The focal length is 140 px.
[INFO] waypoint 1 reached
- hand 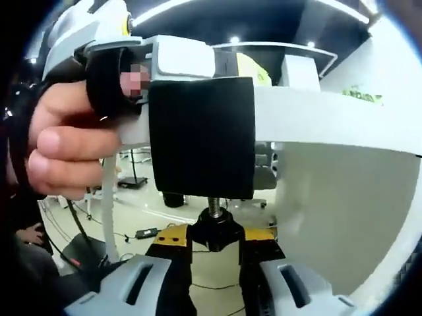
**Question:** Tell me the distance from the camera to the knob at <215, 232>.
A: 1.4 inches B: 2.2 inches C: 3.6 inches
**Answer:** C

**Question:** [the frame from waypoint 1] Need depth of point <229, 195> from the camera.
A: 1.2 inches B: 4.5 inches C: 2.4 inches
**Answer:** C

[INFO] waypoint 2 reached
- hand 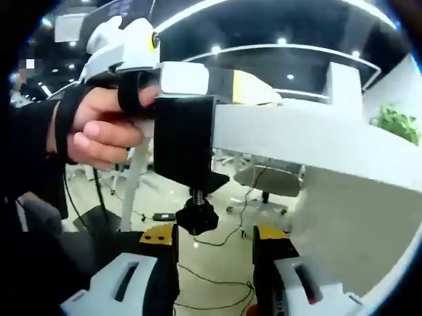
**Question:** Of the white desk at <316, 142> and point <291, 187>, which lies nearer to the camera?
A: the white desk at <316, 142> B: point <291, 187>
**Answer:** A

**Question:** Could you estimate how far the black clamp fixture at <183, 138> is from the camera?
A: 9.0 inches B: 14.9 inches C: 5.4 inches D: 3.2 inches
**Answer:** D

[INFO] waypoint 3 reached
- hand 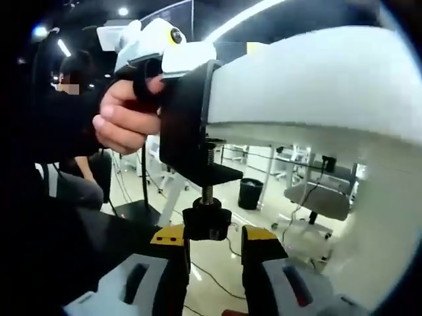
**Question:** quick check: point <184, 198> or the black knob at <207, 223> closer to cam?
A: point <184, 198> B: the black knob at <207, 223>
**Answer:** B

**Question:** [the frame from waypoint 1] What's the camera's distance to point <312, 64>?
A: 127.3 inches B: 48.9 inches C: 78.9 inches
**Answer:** C

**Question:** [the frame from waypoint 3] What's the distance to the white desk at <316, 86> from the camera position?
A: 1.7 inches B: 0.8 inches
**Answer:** B

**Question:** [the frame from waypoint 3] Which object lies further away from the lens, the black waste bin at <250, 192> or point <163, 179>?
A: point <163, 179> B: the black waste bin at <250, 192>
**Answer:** A

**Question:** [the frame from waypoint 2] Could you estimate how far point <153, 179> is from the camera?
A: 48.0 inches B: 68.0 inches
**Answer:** B

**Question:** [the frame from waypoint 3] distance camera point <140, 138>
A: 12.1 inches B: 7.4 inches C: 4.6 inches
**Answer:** C

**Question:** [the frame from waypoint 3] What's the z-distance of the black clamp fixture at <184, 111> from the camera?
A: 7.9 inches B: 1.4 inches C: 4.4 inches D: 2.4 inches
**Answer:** D

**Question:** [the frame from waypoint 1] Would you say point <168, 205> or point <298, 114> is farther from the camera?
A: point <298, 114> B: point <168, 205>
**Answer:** B

